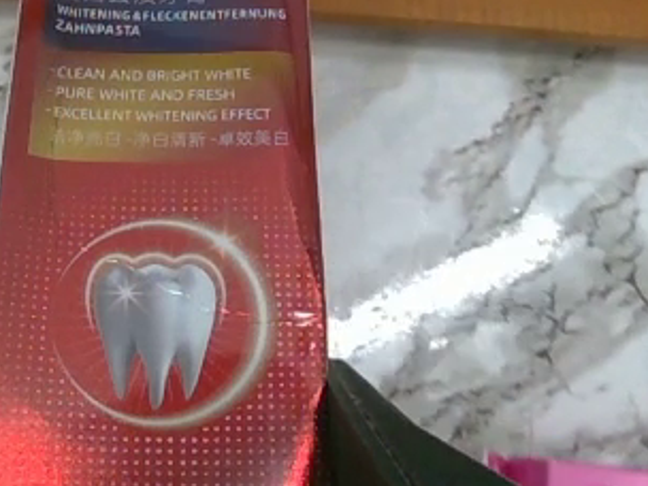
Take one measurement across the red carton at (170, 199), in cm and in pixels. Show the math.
Real size ~ 5.2 cm
Edge pixels: (2, 184), (316, 213)
Size in the image = sqrt((316 - 2)**2 + (213 - 184)**2) = 315 px
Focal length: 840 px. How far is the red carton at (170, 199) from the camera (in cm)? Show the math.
Distance from the camera = focal length * real size / size in the image = 840 * 5.2 / 315 = 13.9 cm
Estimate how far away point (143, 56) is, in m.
0.150
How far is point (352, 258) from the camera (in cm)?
28.4
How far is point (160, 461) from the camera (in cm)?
12.3
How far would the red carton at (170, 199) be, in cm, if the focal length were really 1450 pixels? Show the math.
Distance from the camera = focal length * real size / size in the image = 1450 * 5.2 / 315 = 23.9 cm
